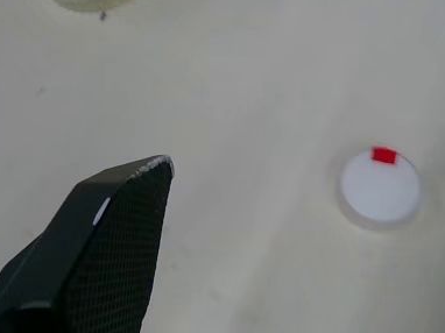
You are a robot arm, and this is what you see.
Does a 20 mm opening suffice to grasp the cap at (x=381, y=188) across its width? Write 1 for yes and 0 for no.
0
